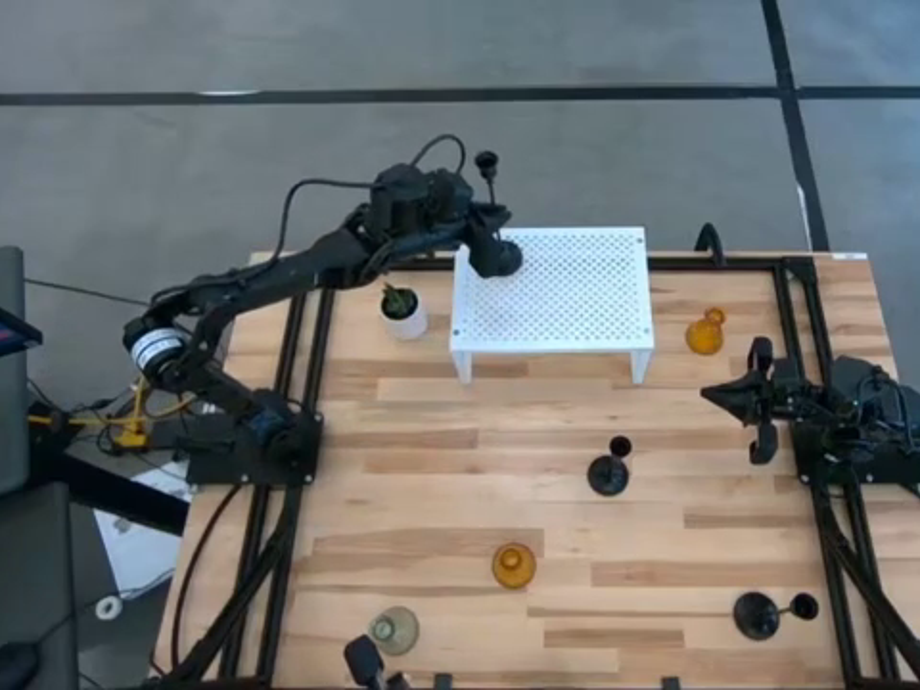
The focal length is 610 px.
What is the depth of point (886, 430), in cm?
83.3
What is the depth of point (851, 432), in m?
0.901
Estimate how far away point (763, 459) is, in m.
0.847
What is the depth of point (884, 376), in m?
0.787
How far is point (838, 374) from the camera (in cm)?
79.1
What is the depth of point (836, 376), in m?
0.790
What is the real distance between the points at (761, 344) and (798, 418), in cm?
12.0
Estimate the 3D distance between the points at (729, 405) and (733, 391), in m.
0.021
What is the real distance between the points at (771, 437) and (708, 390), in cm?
11.6
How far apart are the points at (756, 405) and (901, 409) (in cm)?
19.5
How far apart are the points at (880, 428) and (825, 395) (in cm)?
8.8
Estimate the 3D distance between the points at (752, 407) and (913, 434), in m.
0.267
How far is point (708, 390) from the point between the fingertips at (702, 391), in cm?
1.0
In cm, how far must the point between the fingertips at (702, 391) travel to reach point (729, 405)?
4.3
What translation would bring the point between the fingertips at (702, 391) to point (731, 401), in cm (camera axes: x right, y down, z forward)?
3.8, 1.3, -1.7
